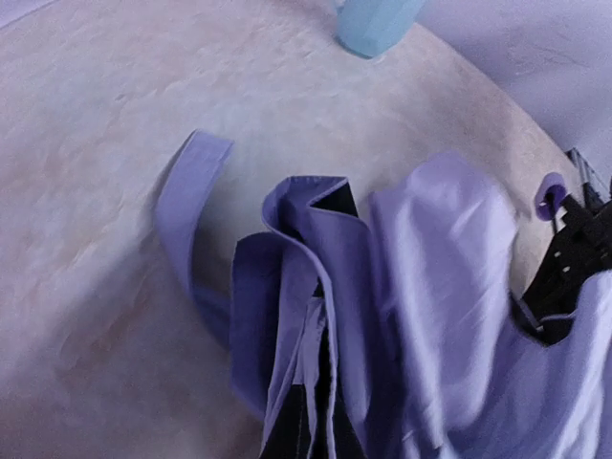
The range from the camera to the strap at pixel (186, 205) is 0.19 m.
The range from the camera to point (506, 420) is 0.10 m.
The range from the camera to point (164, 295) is 0.17 m.
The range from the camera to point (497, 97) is 0.47 m.
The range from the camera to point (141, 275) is 0.17 m.
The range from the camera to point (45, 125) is 0.18 m.
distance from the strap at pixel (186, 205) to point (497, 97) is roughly 0.51 m
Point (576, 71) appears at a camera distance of 0.44 m.
